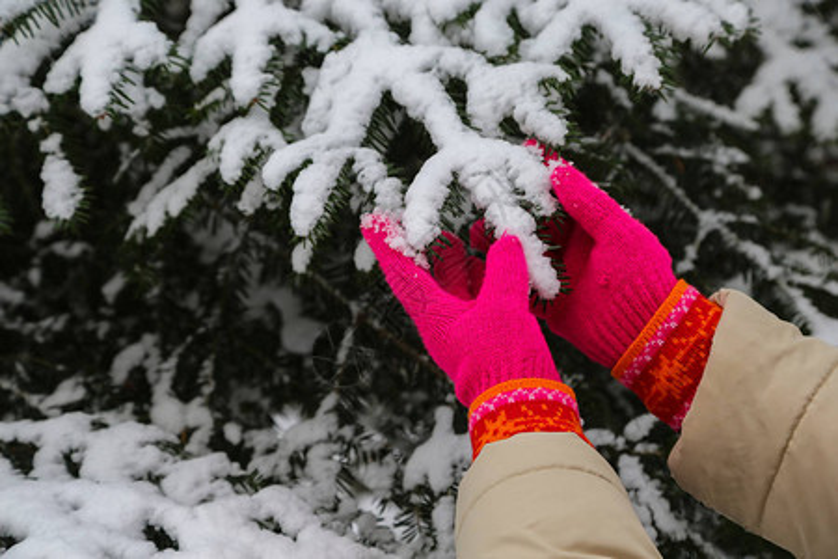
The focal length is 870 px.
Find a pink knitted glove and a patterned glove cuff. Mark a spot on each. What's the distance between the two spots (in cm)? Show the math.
Pink knitted glove: at (606, 271), depth ≈ 60.7 cm
Patterned glove cuff: at (671, 354), depth ≈ 60.4 cm
Difference in the image plane ≈ 7.3 cm
Depth difference = 60.7 - 60.4 = 0.3 cm
Total distance = √(difference in the image plane² + depth difference²) = √(7.3² + 0.3²) = 7.3 cm
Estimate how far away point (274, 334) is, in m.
0.887
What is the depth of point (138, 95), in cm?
65.8
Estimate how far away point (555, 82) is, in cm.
57.5
